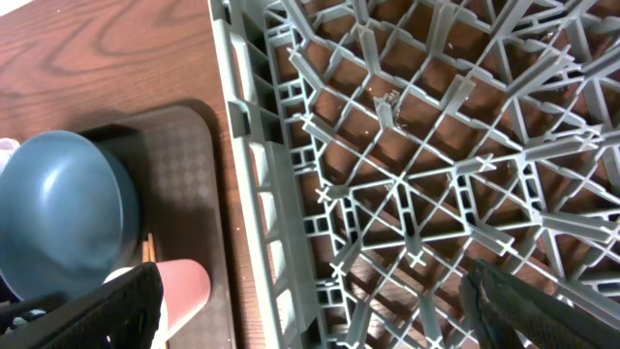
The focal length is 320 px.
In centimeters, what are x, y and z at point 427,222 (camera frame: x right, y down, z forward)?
(10.7, 4.4, 27.7)

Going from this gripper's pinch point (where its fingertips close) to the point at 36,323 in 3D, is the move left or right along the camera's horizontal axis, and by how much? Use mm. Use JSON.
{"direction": "left", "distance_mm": 53}

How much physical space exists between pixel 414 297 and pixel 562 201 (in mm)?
143

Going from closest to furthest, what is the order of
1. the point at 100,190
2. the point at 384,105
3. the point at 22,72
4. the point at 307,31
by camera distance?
the point at 384,105, the point at 307,31, the point at 100,190, the point at 22,72

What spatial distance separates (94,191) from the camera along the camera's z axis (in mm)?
391

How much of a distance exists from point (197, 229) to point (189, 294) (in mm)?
75

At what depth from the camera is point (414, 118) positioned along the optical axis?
29.1 cm

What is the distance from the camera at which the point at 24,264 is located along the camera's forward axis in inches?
15.02

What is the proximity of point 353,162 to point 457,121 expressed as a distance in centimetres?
10.0

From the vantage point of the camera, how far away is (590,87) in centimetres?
24.4

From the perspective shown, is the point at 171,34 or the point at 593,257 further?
the point at 171,34

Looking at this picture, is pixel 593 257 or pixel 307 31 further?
pixel 307 31

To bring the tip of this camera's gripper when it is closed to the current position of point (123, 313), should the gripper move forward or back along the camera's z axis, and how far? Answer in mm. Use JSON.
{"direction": "back", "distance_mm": 17}

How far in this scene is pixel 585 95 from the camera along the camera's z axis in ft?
0.811

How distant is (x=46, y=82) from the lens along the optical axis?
1.410 feet

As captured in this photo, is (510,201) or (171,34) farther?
(171,34)

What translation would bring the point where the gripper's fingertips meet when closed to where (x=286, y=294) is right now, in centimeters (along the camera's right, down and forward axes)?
(-1.6, 6.1, 15.3)

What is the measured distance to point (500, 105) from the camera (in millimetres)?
269

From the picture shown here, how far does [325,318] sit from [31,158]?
39.4cm

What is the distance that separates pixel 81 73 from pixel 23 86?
0.354ft

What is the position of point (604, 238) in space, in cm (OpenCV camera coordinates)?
(22.2, 4.9, 23.3)

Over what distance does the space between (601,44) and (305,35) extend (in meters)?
0.244

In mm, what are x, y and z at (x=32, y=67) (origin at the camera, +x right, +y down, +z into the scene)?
(-387, -149, 439)

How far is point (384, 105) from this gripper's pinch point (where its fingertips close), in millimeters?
151

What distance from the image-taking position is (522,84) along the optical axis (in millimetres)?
234

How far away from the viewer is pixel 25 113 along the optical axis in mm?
439

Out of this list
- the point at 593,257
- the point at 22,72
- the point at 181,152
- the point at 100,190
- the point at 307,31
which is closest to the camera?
the point at 593,257
